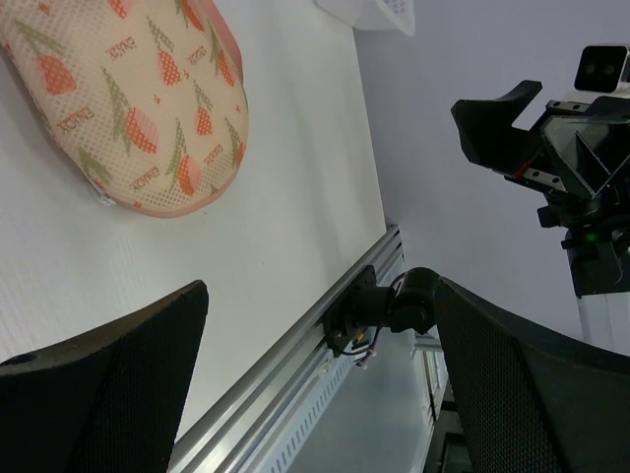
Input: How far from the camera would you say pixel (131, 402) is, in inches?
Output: about 3.6 inches
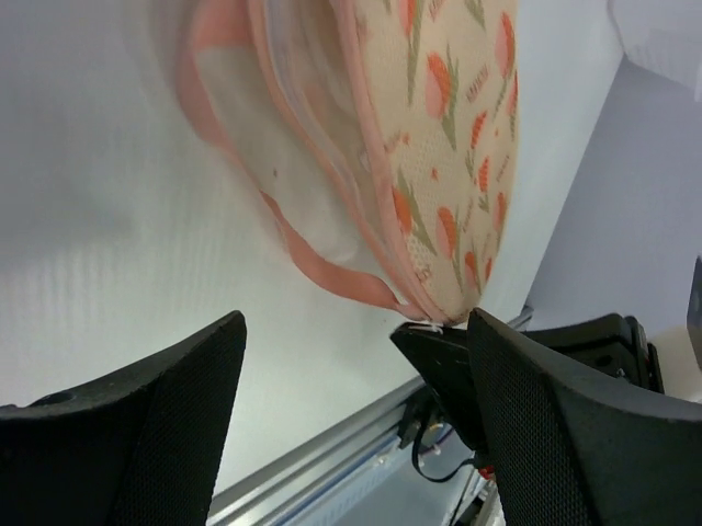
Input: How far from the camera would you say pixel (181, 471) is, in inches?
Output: about 3.8 inches
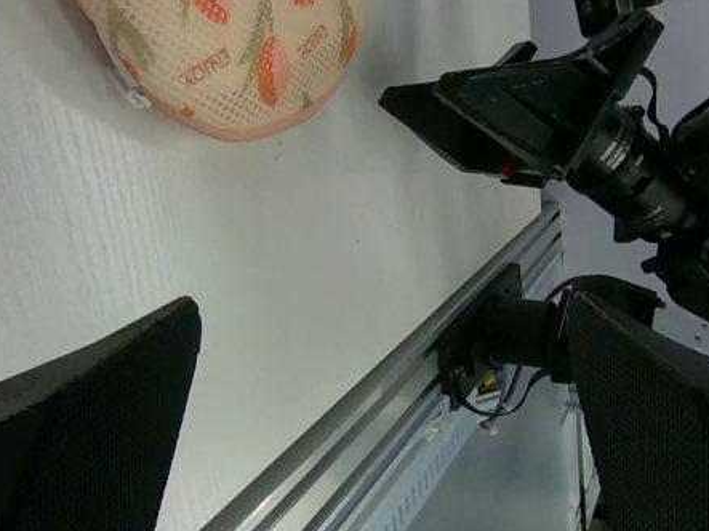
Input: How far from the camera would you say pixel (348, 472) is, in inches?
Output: about 16.4 inches
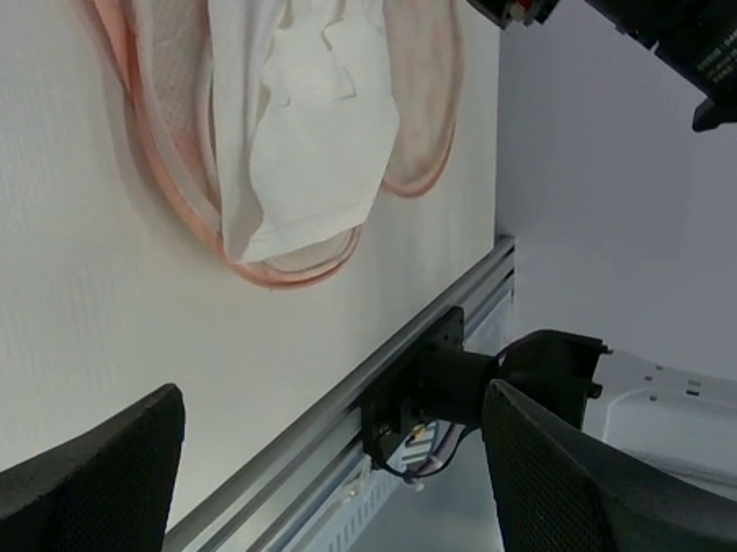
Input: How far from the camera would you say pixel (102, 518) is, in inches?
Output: about 3.7 inches
